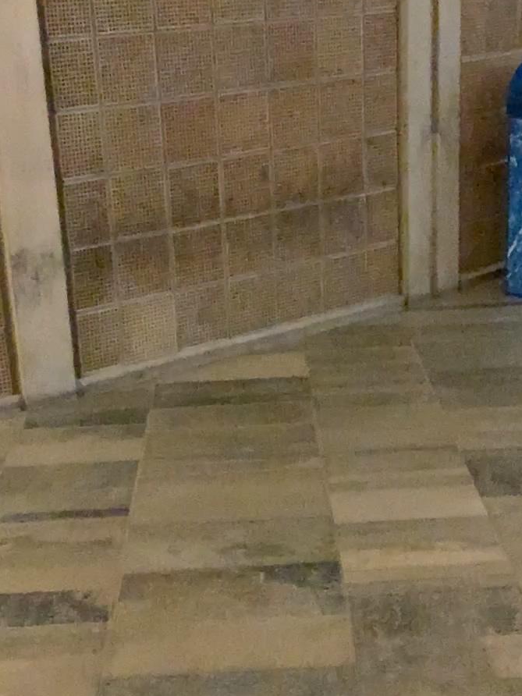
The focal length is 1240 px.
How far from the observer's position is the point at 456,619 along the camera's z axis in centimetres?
306

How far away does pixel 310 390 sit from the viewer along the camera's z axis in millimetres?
4601

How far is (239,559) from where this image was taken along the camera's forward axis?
342 cm

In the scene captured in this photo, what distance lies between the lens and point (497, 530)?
349cm

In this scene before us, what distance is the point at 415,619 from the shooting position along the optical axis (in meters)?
3.07

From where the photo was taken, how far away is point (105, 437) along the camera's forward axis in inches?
169

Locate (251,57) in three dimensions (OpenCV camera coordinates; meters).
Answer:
(-0.04, -1.15, 4.90)

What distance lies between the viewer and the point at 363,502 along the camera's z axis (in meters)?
3.72

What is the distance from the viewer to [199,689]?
2839 millimetres

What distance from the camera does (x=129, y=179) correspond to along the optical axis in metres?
4.70
